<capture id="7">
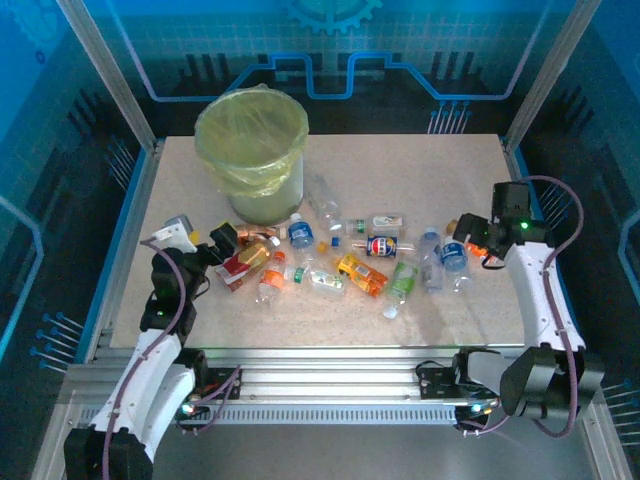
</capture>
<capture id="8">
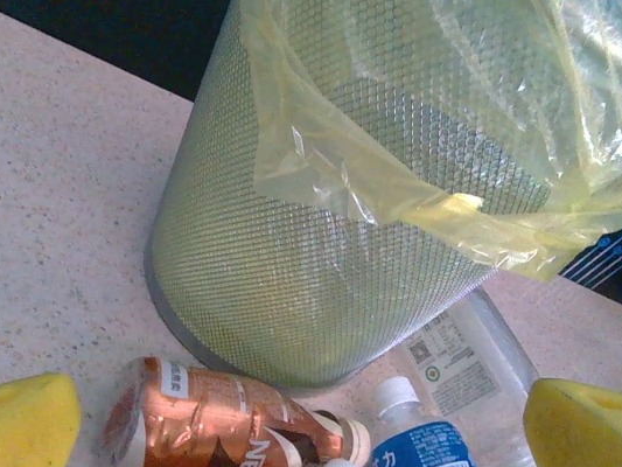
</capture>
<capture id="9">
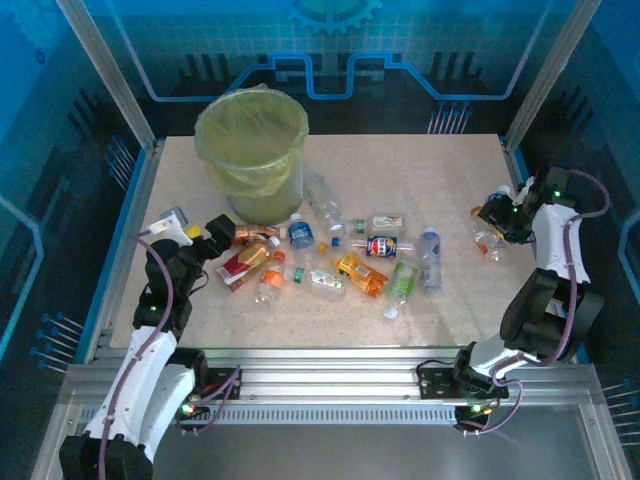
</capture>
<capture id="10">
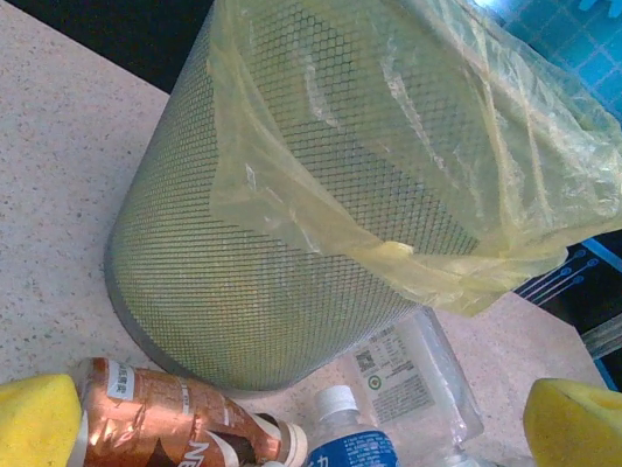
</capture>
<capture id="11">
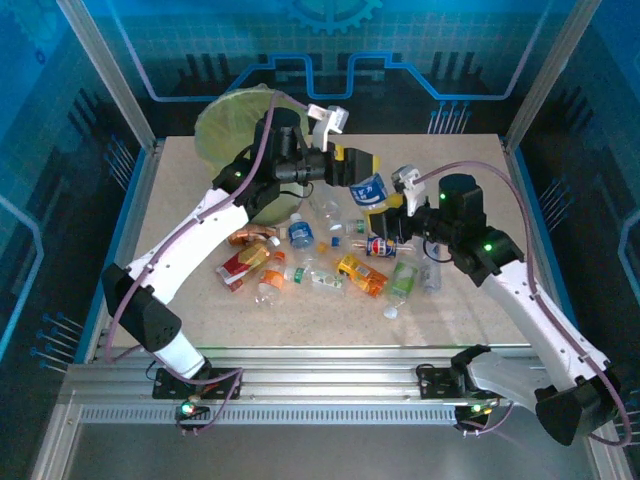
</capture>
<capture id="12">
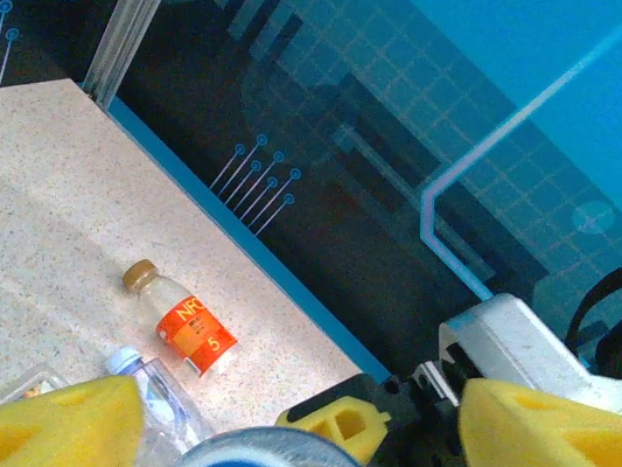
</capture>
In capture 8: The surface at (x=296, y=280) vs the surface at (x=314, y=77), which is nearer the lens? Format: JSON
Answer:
{"estimate": "surface at (x=314, y=77)"}
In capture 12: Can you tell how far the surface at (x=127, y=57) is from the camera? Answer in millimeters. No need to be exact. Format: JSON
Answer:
{"estimate_mm": 710}
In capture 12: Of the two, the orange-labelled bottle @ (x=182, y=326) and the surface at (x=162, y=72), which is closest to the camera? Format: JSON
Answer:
{"estimate": "orange-labelled bottle @ (x=182, y=326)"}
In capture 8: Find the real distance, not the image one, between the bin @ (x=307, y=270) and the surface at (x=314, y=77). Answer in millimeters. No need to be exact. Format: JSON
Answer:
{"estimate_mm": 98}
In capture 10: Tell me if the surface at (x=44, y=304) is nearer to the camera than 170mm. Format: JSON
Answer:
{"estimate": false}
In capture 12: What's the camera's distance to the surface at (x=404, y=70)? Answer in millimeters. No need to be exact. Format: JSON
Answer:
{"estimate_mm": 575}
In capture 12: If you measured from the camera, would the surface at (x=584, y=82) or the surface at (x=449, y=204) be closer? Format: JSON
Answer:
{"estimate": "surface at (x=584, y=82)"}
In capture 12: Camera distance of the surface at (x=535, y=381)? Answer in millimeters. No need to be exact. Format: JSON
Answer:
{"estimate_mm": 121}
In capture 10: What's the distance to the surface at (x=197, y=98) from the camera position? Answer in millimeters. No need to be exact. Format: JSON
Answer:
{"estimate_mm": 231}
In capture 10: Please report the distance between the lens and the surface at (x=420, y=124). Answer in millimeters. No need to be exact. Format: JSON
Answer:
{"estimate_mm": 164}
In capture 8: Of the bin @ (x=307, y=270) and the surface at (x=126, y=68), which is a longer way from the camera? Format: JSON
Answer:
{"estimate": "surface at (x=126, y=68)"}
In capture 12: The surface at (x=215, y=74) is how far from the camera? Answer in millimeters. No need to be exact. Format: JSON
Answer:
{"estimate_mm": 676}
